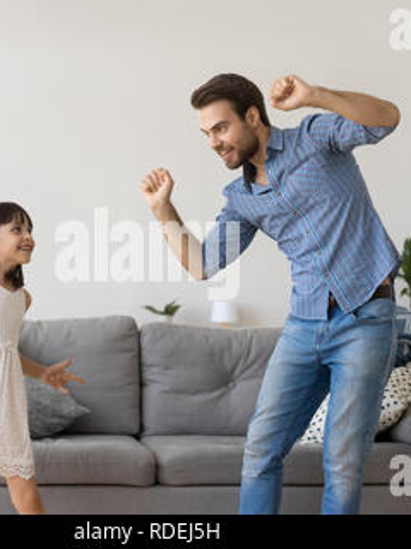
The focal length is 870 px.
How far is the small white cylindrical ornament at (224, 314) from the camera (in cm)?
551.2
